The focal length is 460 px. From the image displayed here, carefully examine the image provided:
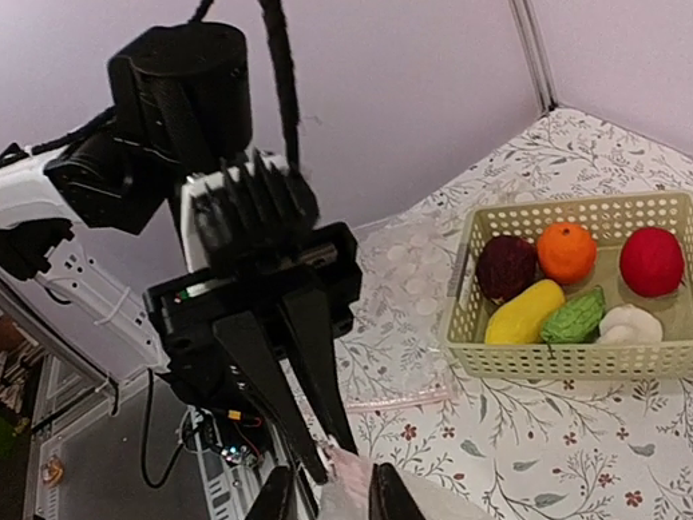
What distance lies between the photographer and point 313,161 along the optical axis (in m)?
0.724

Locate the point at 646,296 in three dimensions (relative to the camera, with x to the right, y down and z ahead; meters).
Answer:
(0.335, 0.042, 0.433)

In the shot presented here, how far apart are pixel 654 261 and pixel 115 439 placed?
2.740 feet

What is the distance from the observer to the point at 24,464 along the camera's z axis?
1.992 meters

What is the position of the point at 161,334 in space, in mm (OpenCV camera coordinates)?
(-79, 32, 182)

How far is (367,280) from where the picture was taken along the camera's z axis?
0.695 m

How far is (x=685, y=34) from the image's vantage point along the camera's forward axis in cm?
44.7

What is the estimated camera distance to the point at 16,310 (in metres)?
0.613

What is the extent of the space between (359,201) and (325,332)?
62.2 centimetres

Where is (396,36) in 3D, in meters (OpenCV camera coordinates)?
(0.083, -0.357, 0.671)

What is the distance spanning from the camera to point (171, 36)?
0.194 metres

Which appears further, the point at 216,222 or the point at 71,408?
the point at 71,408

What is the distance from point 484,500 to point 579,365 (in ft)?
0.534

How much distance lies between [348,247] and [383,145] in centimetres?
57.9

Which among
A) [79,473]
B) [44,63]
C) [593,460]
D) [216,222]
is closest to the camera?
[216,222]

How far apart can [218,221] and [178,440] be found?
612 millimetres

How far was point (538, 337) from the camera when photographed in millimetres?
447

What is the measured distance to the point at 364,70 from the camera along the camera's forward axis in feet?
2.230

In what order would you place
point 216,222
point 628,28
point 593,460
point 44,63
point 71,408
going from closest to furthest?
point 216,222 < point 593,460 < point 44,63 < point 628,28 < point 71,408

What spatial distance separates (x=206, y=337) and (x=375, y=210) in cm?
65.1

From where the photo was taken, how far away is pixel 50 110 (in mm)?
527

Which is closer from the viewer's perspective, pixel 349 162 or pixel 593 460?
pixel 593 460

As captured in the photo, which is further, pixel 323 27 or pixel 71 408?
pixel 71 408
